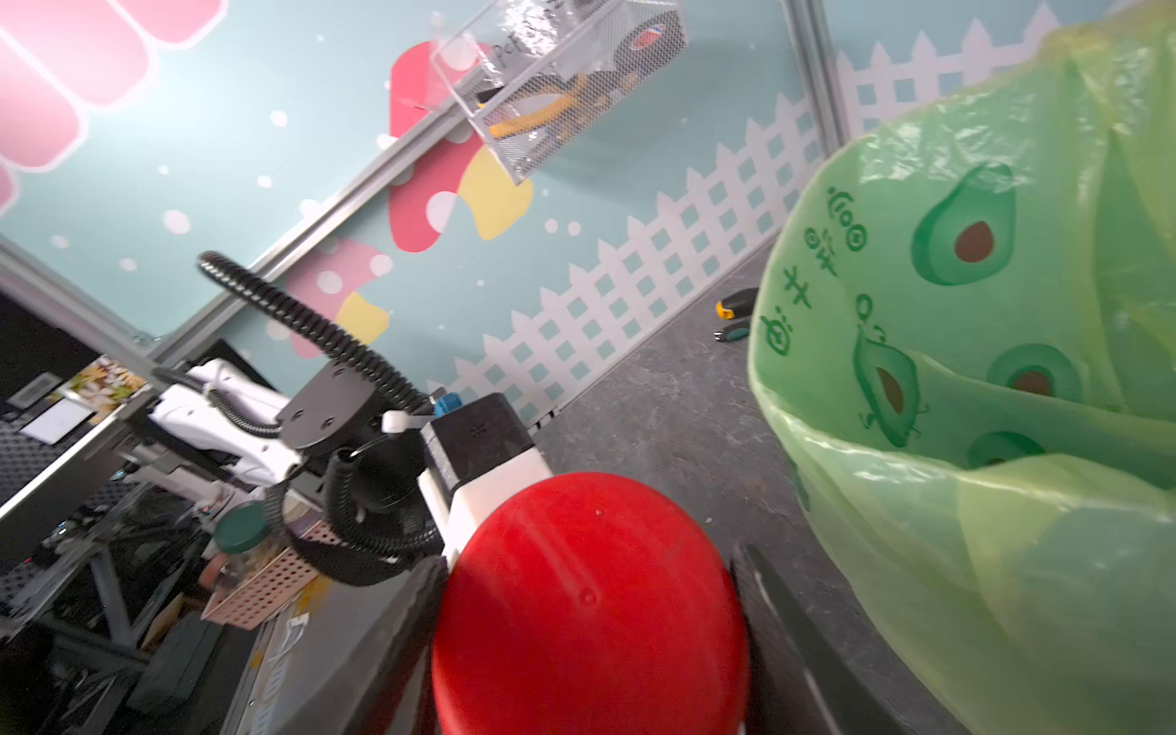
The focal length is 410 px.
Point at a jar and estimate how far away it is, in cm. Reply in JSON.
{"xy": [242, 537], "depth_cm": 66.4}
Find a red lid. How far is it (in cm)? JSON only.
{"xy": [594, 636], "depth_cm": 7.7}
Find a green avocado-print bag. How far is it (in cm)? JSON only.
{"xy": [965, 317], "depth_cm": 24.0}
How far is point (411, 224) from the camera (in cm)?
59.3
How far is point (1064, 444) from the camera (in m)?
0.216
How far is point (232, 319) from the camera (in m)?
0.575
